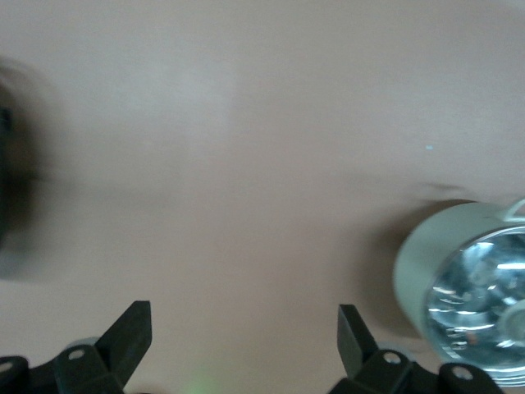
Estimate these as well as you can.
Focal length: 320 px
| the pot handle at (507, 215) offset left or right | 13.1 inches to the right. |
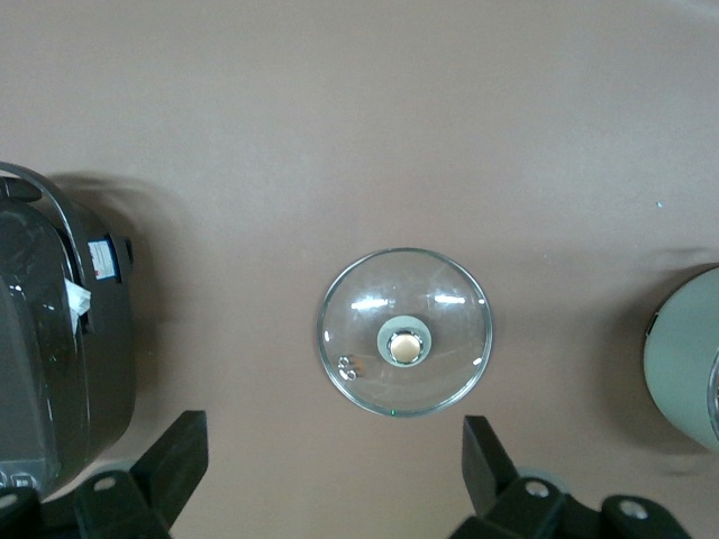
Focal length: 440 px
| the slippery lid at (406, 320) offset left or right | 2.6 inches to the right. |
